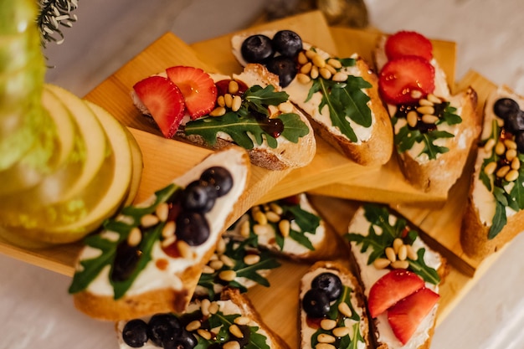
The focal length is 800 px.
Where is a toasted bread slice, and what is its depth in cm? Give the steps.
Location: (252, 126)
Edge pixels: (131, 94), (315, 141)
Apparent size = √((315 − 131)² + (141 − 94)²) = 190 px
Real size ≈ 10.2 cm
Depth = focal length × real size ÷ apparent size = 800 × 10.2 ÷ 190 = 42.9 cm
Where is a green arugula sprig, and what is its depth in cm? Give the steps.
Location: (249, 121)
Edge pixels: (184, 130), (298, 115)
Apparent size = √((298 − 184)² + (130 − 115)²) = 115 px
Real size ≈ 6.1 cm
Depth = focal length × real size ÷ apparent size = 800 × 6.1 ÷ 115 = 42.4 cm
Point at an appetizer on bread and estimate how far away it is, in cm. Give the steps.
Location: (228, 113)
Edge pixels: (135, 84), (314, 140)
Apparent size = √((314 − 135)² + (140 − 84)²) = 188 px
Real size ≈ 10.0 cm
Depth = focal length × real size ÷ apparent size = 800 × 10.0 ÷ 188 = 42.6 cm
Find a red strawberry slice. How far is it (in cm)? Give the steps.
Location: (161, 102)
Edge pixels: (148, 77), (177, 129)
Apparent size = √((177 − 148)² + (129 − 77)²) = 60 px
Real size ≈ 3.1 cm
Depth = focal length × real size ÷ apparent size = 800 × 3.1 ÷ 60 = 41.3 cm
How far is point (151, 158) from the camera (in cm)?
40.1
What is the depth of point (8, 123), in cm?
30.2
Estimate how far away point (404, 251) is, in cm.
48.5
